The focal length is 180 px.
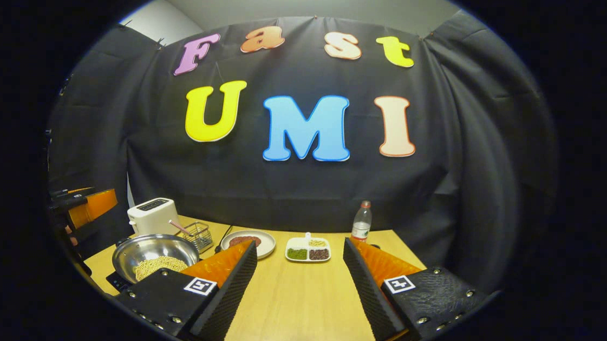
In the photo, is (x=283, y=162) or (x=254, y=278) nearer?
(x=254, y=278)

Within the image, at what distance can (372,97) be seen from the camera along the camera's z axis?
2.106 feet

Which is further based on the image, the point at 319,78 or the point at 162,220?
the point at 319,78

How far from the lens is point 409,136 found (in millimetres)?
642

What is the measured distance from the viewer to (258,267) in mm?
468

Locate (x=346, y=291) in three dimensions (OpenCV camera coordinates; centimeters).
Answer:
(12.0, 37.5, 35.6)

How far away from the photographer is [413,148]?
64.5cm

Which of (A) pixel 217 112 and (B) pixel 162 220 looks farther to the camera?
(A) pixel 217 112

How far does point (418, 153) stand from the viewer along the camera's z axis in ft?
2.107

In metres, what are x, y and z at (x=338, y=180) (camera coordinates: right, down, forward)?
(0.142, 0.044, 0.687)

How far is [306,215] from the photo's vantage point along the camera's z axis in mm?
711

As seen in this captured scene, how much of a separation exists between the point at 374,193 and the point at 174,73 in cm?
125.9

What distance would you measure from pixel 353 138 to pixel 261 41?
28.68 inches

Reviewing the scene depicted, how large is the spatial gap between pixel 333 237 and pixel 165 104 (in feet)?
3.739

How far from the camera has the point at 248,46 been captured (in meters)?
0.634

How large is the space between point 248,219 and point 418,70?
1191mm

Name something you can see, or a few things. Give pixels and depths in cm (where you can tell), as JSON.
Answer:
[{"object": "wire basket", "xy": [201, 235]}, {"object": "white toaster", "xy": [152, 215], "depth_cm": 44.1}, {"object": "wooden table", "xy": [297, 296], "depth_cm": 34.4}, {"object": "cooktop", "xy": [116, 281]}, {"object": "bottle", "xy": [361, 222], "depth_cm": 53.1}]

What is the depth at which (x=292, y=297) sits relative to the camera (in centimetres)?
34.1
